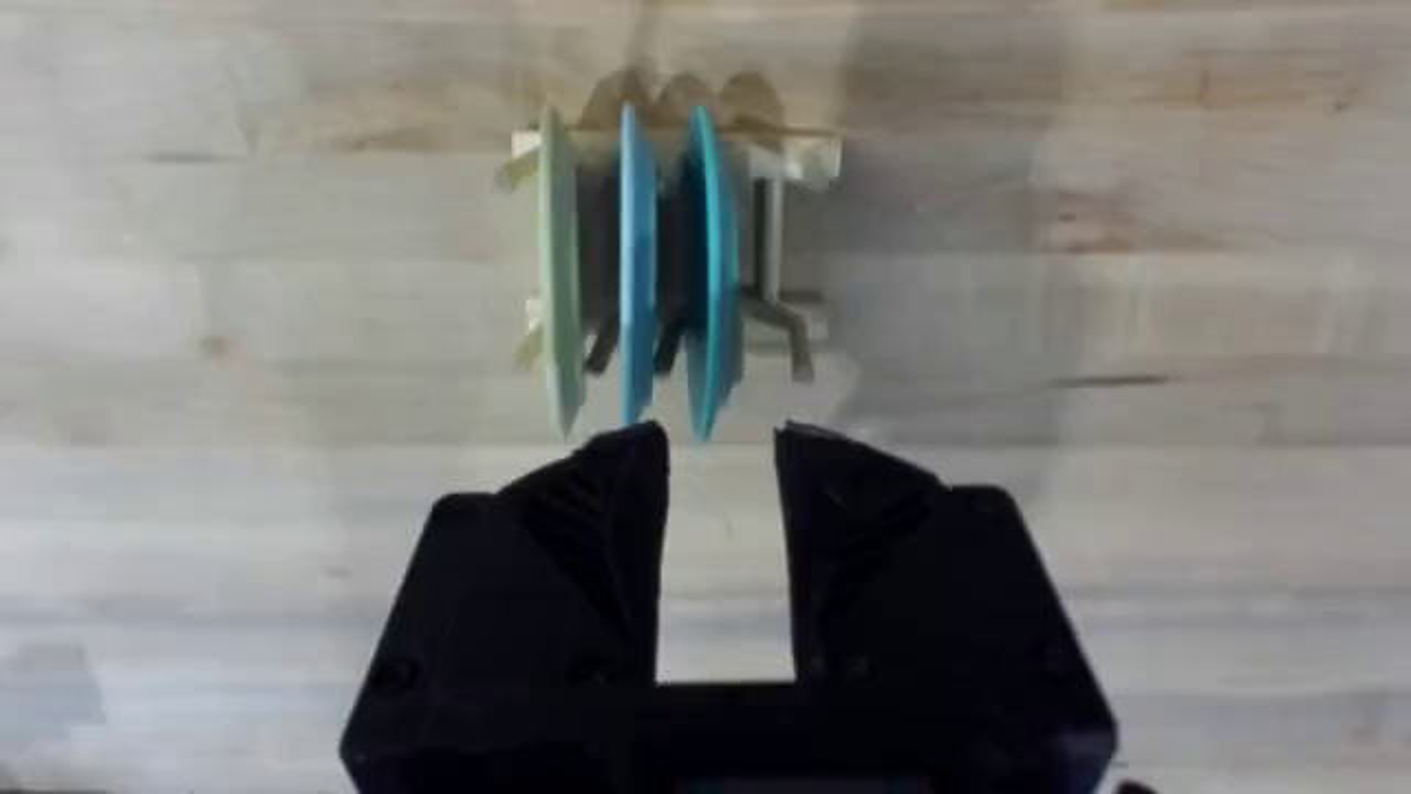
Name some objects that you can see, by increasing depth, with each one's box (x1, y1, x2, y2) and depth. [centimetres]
light blue plate: [620, 104, 657, 423], 23.5 cm
light green plate: [538, 108, 586, 434], 24.3 cm

